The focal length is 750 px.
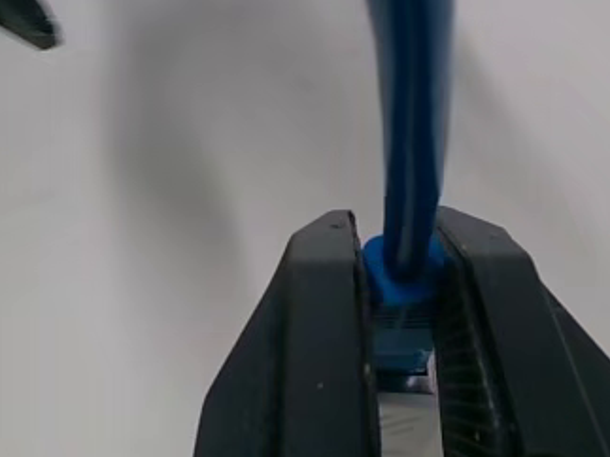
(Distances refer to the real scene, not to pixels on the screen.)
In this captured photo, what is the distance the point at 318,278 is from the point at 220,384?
0.047ft

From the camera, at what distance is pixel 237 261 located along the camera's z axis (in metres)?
0.18

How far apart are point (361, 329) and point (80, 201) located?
14.4cm

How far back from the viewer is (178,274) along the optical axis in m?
0.18

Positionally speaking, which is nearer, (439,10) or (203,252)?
(439,10)

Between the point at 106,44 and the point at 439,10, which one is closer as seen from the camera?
the point at 439,10

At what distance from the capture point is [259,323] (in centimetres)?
7.4

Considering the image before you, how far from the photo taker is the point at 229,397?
0.07m

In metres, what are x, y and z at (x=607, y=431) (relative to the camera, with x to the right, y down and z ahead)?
(0.025, 0.017, 0.063)

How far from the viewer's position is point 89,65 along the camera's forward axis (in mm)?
230

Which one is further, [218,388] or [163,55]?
[163,55]

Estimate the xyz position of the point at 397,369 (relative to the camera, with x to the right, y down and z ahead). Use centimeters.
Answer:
(1.2, 1.8, 9.8)

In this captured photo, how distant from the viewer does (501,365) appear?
6.6 cm

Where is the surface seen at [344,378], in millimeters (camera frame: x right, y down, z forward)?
(4, 13, 66)

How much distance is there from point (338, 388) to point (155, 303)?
118mm

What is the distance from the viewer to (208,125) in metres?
0.21

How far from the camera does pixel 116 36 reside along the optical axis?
0.23 meters

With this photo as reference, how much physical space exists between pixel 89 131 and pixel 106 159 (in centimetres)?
1.3

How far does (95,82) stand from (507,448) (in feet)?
0.63

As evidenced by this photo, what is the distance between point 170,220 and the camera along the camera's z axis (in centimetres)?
19.1

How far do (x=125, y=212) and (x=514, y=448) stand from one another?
5.86 inches
